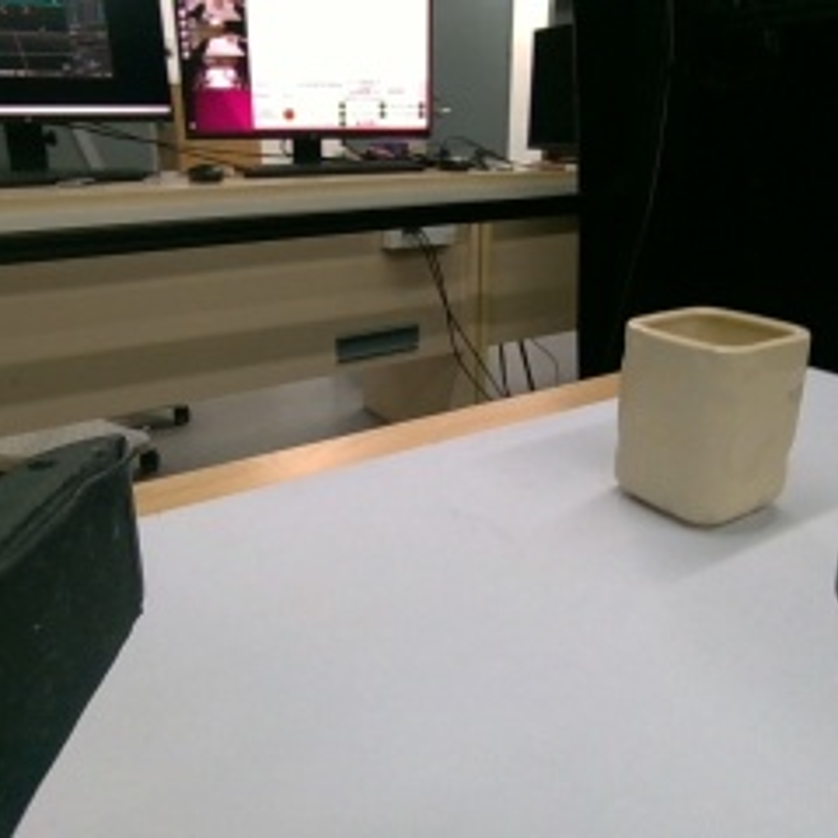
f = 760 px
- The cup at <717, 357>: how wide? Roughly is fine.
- 10 cm
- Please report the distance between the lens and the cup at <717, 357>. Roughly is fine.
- 39 cm
